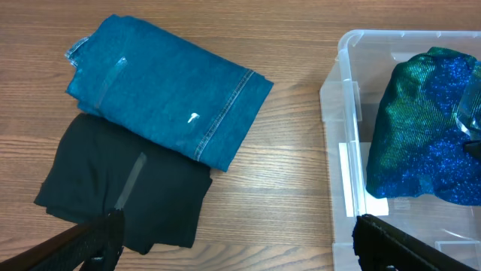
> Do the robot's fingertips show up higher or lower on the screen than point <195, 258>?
Higher
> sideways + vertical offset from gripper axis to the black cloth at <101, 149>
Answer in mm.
Left: 217 mm / down: 111 mm
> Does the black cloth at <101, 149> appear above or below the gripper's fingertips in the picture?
Above
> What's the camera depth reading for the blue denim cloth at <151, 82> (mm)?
386 mm
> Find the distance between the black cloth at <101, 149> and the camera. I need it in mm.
375 mm
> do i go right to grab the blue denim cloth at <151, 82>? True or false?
False
